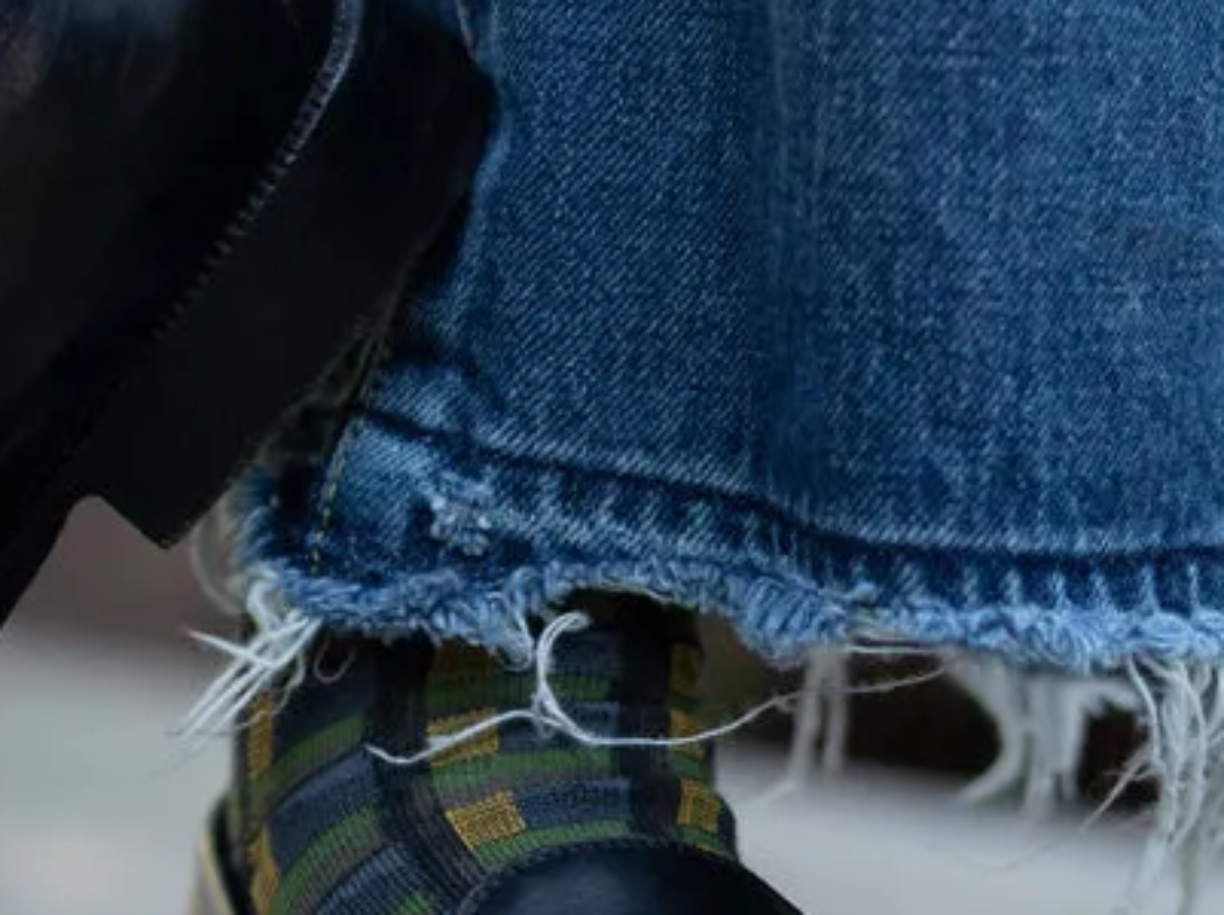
### distance the plaid sock @ (456, 803) and the frayed jean hem @ (807, 620)
Round it.
I get 8 cm.

### Estimate the camera's range to the frayed jean hem @ (807, 620). Round it.
94 cm.

### distance from camera to the plaid sock @ (456, 803)? Round it.
96 cm, roughly.

